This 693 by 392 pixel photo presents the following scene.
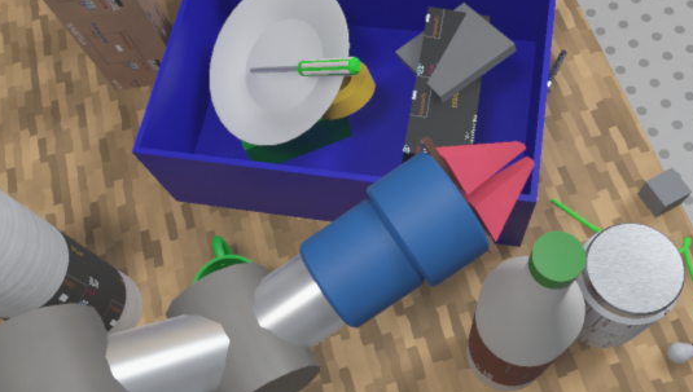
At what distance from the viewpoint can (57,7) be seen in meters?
0.691

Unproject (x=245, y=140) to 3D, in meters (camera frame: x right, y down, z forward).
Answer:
(-0.104, -0.057, 0.704)

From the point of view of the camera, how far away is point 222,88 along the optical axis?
2.414 ft

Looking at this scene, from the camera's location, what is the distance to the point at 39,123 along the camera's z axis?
823 millimetres

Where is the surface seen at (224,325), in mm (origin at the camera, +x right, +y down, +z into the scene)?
(-79, 84, 435)

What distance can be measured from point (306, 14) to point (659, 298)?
1.420 ft

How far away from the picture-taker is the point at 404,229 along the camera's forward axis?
0.423 meters

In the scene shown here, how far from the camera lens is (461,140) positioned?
0.640 meters

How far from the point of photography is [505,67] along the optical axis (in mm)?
774

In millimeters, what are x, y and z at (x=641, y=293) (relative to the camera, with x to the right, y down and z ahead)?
(239, 78, 531)

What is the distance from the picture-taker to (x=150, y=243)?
74.2 cm

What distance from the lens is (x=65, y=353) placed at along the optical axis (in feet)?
1.218

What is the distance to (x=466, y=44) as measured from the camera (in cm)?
67.1
